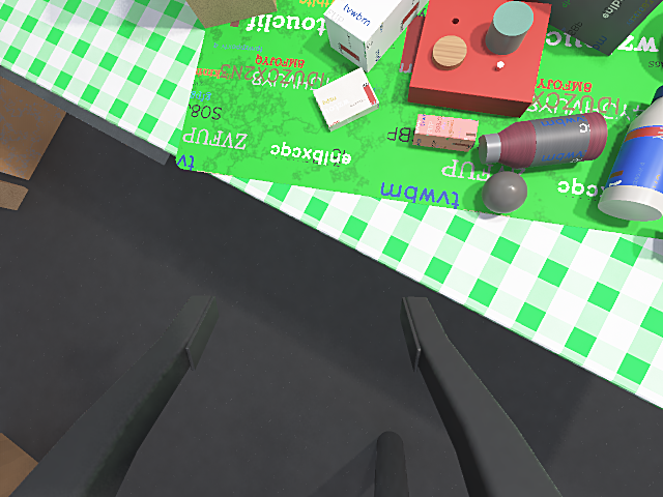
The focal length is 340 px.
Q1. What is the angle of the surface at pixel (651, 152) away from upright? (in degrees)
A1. 63 degrees

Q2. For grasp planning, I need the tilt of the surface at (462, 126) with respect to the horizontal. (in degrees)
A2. 0 degrees

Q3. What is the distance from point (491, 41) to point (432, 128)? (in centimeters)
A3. 10 cm

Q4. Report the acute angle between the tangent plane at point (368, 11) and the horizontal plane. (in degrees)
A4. 0 degrees

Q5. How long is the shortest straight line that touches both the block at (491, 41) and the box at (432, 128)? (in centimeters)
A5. 3 cm

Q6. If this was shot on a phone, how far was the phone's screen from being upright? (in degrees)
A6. 79 degrees

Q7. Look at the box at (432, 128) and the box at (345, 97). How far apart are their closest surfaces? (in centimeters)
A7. 5 cm

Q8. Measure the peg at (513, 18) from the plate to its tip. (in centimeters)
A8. 3 cm

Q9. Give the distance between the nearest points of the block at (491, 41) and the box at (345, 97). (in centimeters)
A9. 3 cm

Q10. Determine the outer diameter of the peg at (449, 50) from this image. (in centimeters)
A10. 3 cm

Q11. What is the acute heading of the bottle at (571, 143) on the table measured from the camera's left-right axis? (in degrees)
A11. 4 degrees

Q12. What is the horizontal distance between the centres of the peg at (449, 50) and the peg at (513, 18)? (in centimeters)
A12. 6 cm

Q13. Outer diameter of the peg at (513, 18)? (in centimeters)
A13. 4 cm

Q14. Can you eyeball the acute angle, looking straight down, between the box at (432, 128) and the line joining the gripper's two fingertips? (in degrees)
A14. 11 degrees

